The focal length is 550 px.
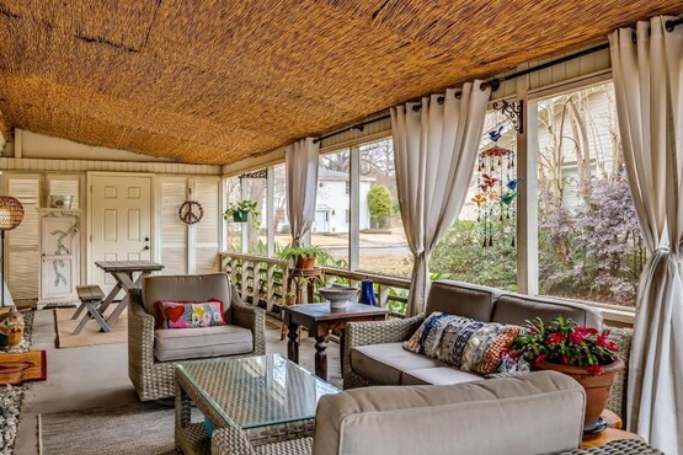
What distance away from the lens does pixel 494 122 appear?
4.32 m

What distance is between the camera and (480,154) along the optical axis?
410 cm

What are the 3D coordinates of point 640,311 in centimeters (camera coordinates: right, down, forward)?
(149, 42, 278)

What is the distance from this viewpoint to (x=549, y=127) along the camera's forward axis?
151 inches

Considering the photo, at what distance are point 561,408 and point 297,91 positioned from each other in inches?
151

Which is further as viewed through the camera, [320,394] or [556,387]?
[320,394]

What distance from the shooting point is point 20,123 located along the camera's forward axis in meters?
8.21

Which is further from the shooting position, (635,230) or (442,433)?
(635,230)

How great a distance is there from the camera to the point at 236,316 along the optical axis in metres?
4.47

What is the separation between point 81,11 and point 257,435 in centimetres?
314

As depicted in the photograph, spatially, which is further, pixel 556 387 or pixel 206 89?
pixel 206 89

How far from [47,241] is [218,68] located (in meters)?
5.79

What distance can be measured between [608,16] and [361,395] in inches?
96.5

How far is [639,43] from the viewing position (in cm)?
281

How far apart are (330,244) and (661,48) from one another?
176 inches

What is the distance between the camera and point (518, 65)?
373 centimetres

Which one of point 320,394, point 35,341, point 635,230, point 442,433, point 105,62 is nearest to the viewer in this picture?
point 442,433

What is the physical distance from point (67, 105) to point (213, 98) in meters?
2.52

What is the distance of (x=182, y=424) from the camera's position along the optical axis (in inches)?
119

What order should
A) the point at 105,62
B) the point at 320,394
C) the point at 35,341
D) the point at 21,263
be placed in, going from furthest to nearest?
the point at 21,263, the point at 35,341, the point at 105,62, the point at 320,394

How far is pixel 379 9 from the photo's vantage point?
9.84 ft

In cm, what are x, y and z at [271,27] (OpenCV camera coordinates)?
(-44, -126, 350)

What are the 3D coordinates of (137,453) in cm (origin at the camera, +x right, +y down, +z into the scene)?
(-114, 126, 304)
